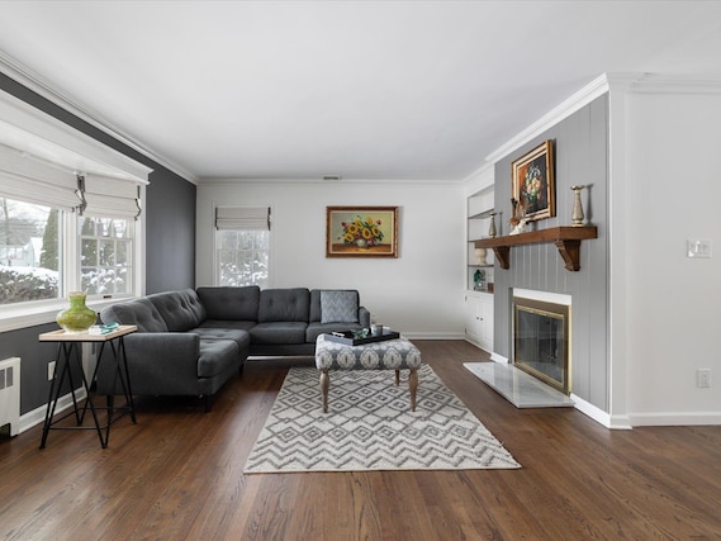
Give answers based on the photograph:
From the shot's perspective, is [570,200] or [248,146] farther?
[248,146]

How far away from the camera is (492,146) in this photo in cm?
443

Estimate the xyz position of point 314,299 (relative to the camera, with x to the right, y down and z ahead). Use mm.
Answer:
(-605, 382, 5124)

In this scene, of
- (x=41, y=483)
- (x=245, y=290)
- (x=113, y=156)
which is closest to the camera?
(x=41, y=483)

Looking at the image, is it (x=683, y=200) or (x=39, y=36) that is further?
(x=683, y=200)

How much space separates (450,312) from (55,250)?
4.97 metres

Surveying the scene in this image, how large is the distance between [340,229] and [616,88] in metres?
3.87

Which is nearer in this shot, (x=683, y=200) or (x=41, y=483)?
(x=41, y=483)

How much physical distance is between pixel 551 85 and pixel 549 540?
2893 millimetres

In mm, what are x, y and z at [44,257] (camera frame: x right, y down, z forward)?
(-2607, -105, 3149)

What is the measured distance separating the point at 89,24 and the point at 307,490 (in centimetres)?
274

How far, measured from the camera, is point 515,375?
397cm

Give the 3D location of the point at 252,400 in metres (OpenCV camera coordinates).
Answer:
(-0.93, 1.12, 3.34)

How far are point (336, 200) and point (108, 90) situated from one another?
11.4 ft

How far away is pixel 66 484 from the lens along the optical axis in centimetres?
200

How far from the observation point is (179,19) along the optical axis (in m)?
2.05

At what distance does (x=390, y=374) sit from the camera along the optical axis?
4192 millimetres

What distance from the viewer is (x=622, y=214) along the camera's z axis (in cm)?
287

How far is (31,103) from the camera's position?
267cm

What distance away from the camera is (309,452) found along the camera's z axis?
94.2 inches

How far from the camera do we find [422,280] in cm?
609

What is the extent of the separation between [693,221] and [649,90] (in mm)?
998

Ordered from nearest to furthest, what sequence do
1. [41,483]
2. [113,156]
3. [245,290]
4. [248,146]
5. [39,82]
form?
[41,483] → [39,82] → [113,156] → [248,146] → [245,290]
